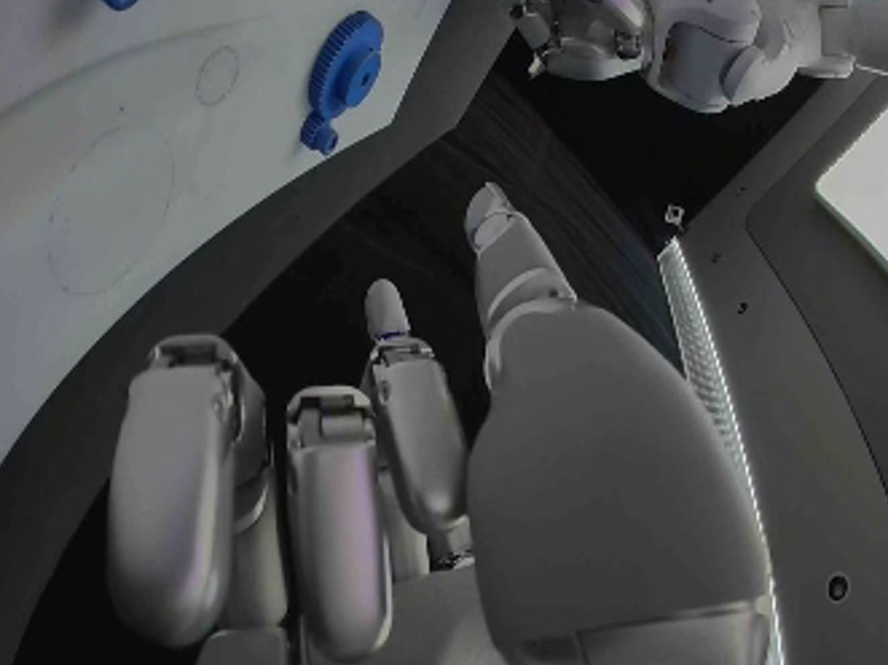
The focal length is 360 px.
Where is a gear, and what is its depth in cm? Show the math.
Location: (344, 65)
Edges: (314, 147), (368, 13)
Apparent size = √((368 - 314)² + (147 - 13)²) = 144 px
True size ≈ 7.6 cm
Depth = focal length · true size / apparent size = 360 · 7.6 / 144 = 19.0 cm
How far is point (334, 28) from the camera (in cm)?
16.3
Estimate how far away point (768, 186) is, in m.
2.170
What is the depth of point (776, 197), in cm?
207.6
